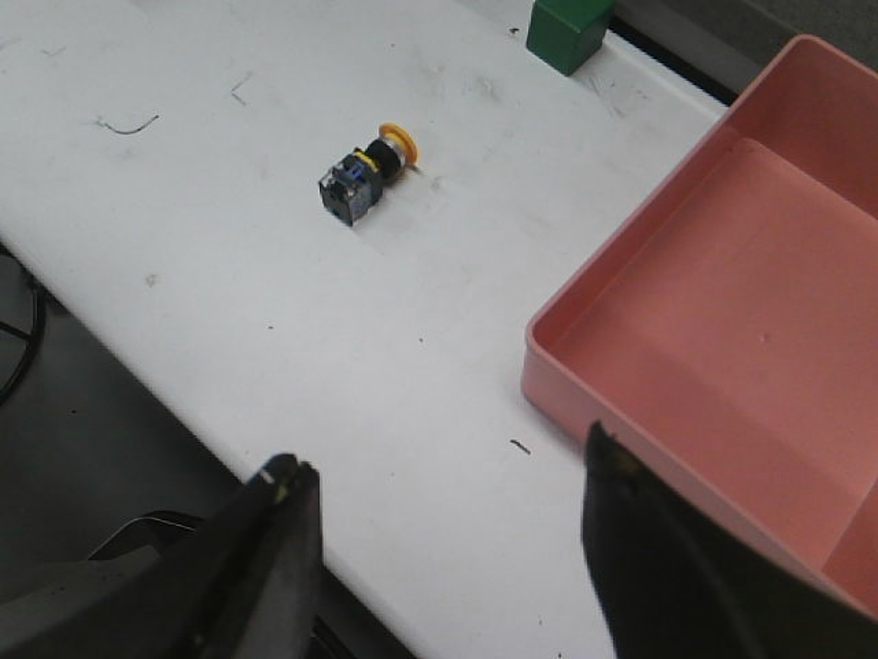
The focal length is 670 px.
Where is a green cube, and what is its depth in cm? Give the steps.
Position in the image: (565, 35)
Opposite edges: (527, 37), (602, 37)
Apparent size = 602 - 527 = 75 px
Actual size ~ 6.2 cm
Depth = focal length * actual size / apparent size = 670 * 6.2 / 75 = 55.4 cm
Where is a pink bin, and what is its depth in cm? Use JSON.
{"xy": [715, 332], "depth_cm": 48.3}
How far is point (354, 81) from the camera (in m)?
0.567
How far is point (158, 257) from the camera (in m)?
0.497
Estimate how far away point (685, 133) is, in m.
0.553
